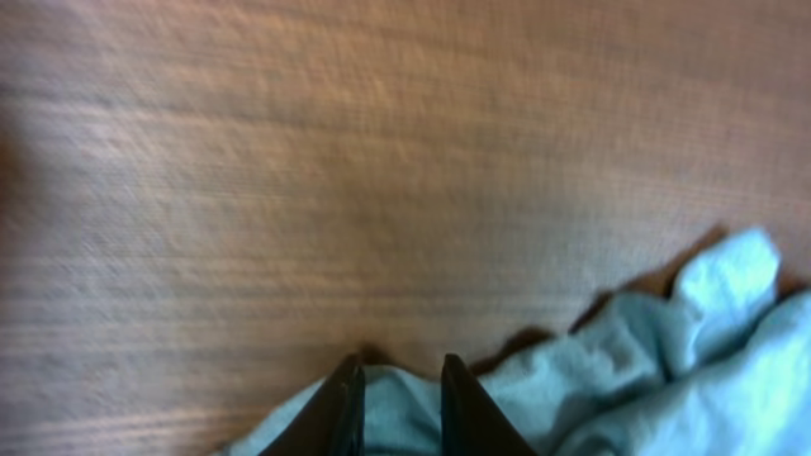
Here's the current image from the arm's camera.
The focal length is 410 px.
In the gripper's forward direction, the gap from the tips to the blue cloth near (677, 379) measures 1.7 centimeters.
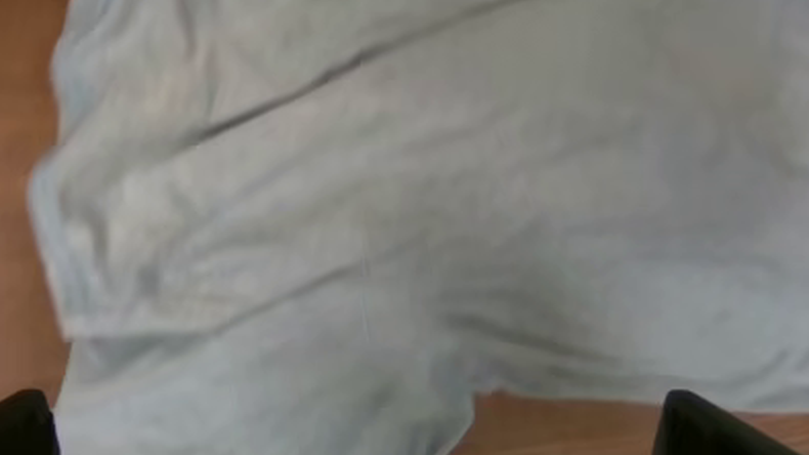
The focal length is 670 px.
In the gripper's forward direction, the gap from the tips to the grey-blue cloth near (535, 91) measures 27.2 centimeters.
